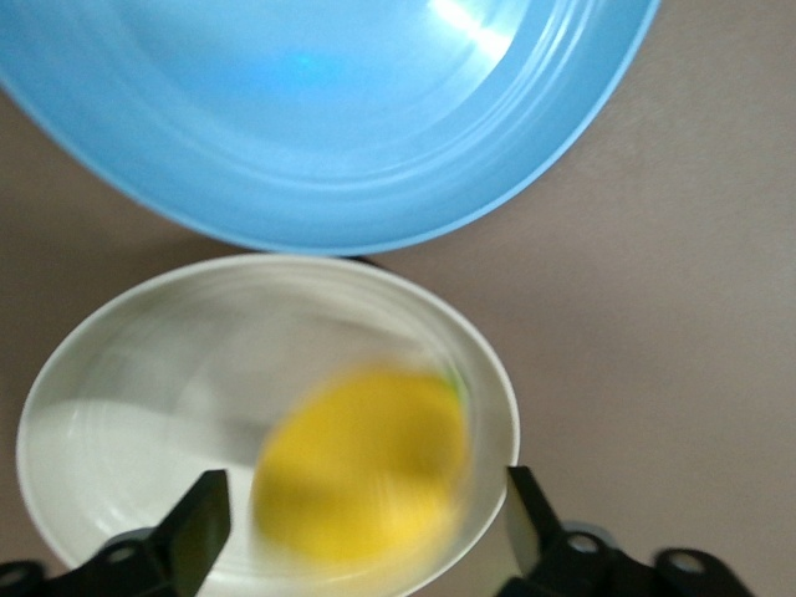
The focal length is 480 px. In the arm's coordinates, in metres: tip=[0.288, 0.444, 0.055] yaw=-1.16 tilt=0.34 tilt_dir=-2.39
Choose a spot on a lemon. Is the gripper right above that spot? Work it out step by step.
Lemon: pixel (363, 463)
Spot straight below the gripper: (363, 413)
Error right in the picture ≈ -0.001 m
Error up in the picture ≈ -0.018 m
Picture right, in the arm's axes = (cos(yaw), sin(yaw)) = (cos(-1.16), sin(-1.16)) = (0.399, -0.917)
Picture up, in the arm's axes = (-sin(yaw), cos(yaw)) = (0.917, 0.399)
Move = error right * picture right + error up * picture up = -0.001 * (0.399, -0.917) + (-0.018) * (0.917, 0.399) = (-0.017, -0.006) m
Goal = tip + move = (0.288, 0.444) + (-0.017, -0.006) = (0.271, 0.438) m
Distance to move = sqrt((-0.017)^2 + (-0.006)^2) = 0.018 m
Lined up (within 0.02 m)? 0.018 < 0.02, so yes
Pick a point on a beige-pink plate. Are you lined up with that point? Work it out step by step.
Beige-pink plate: pixel (112, 411)
Spot straight below the gripper: (363, 413)
Error right in the picture ≈ -0.100 m
Error up in the picture ≈ 0.003 m
Picture right, in the arm's axes = (cos(yaw), sin(yaw)) = (cos(-1.16), sin(-1.16)) = (0.399, -0.917)
Picture up, in the arm's axes = (-sin(yaw), cos(yaw)) = (0.917, 0.399)
Move = error right * picture right + error up * picture up = -0.100 * (0.399, -0.917) + 0.003 * (0.917, 0.399) = (-0.037, 0.093) m
Goal = tip + move = (0.288, 0.444) + (-0.037, 0.093) = (0.251, 0.537) m
Distance to move = sqrt((-0.037)^2 + 0.093^2) = 0.100 m
Lined up (within 0.02 m)? 0.100 >= 0.02, so no
